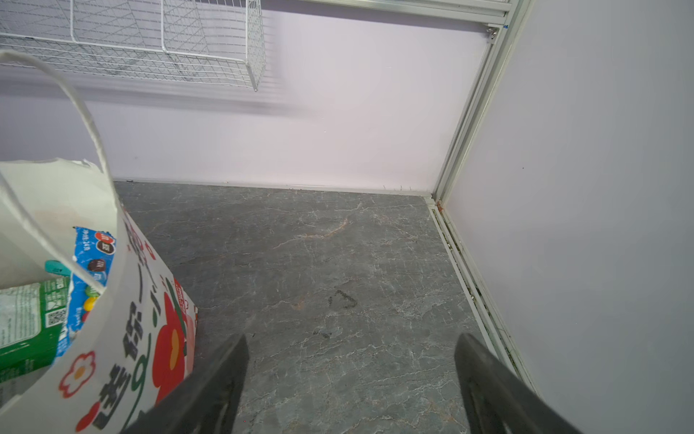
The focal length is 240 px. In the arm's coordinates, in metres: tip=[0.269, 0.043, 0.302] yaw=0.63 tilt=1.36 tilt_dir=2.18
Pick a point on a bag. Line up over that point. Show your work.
Bag: at (124, 322)
Spot straight below the gripper: below the picture
Gap right in the picture ≈ -0.134 m
Gap up in the picture ≈ 0.035 m
Picture right, in the arm's axes = (cos(yaw), sin(yaw)) = (cos(0.63), sin(0.63)) = (0.808, 0.589)
Picture up, in the arm's axes = (-sin(yaw), cos(yaw)) = (-0.589, 0.808)
Move = gap right × picture right + gap up × picture up = -0.134 × (0.808, 0.589) + 0.035 × (-0.589, 0.808) = (-0.129, -0.051) m
New position = tip + move = (0.269, 0.043) + (-0.129, -0.051) = (0.140, -0.008) m
Distance to move = √((-0.129)² + (-0.051)²) = 0.139 m
Lined up to begin with (within 0.02 m)? 0.139 ≥ 0.02, so no
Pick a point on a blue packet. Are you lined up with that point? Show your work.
Blue packet: at (91, 263)
Spot straight below the gripper: below the picture
Gap right in the picture ≈ -0.194 m
Gap up in the picture ≈ 0.081 m
Picture right, in the arm's axes = (cos(yaw), sin(yaw)) = (cos(0.63), sin(0.63)) = (0.808, 0.589)
Picture up, in the arm's axes = (-sin(yaw), cos(yaw)) = (-0.589, 0.808)
Move = gap right × picture right + gap up × picture up = -0.194 × (0.808, 0.589) + 0.081 × (-0.589, 0.808) = (-0.204, -0.049) m
New position = tip + move = (0.269, 0.043) + (-0.204, -0.049) = (0.065, -0.006) m
Distance to move = √((-0.204)² + (-0.049)²) = 0.210 m
Lined up (within 0.02 m)? 0.210 ≥ 0.02, so no
